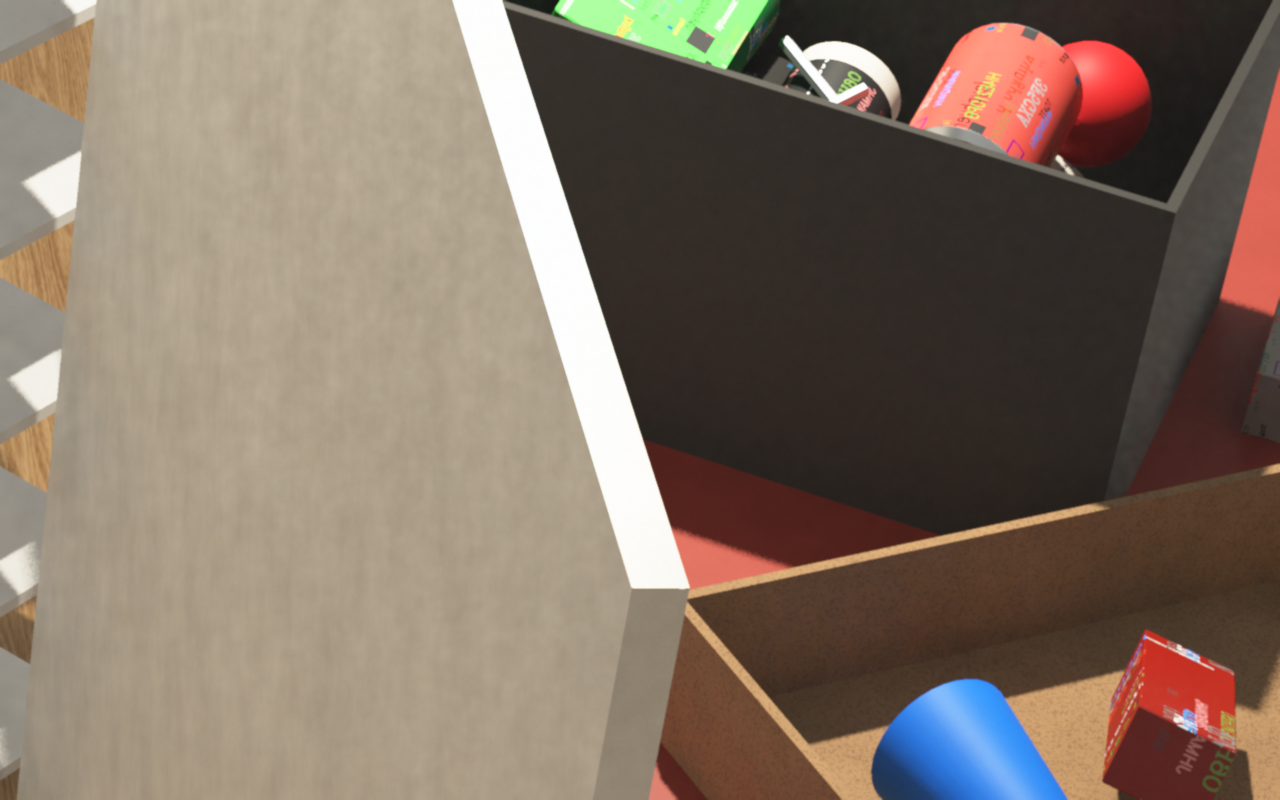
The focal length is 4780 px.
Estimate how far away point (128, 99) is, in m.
2.88
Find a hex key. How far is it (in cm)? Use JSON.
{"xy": [818, 79], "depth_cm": 249.9}
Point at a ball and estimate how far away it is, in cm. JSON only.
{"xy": [1106, 105], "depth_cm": 250.0}
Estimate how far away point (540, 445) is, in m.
1.75
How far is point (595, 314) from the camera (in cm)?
174.2
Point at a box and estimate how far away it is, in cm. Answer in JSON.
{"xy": [1170, 724], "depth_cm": 210.8}
